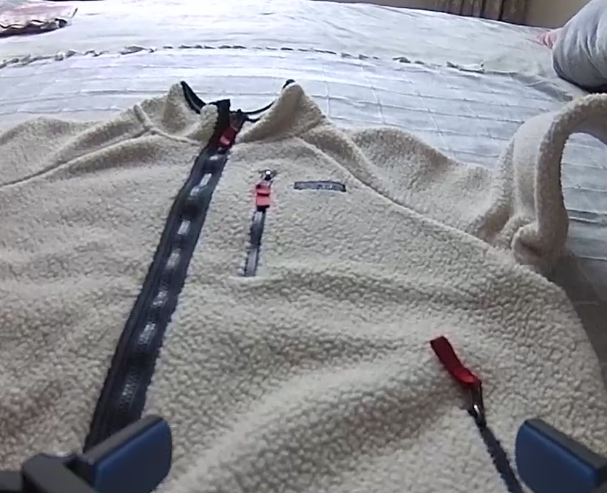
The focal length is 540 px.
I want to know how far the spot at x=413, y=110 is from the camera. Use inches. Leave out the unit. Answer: 27.9
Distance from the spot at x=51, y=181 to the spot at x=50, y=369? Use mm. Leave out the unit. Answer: 245
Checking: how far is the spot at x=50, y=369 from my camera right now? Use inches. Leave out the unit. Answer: 10.7
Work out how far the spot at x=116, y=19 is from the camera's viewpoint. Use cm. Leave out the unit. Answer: 115.9
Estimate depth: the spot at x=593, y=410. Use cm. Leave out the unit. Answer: 25.1
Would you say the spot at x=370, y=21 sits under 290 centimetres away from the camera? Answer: Yes.
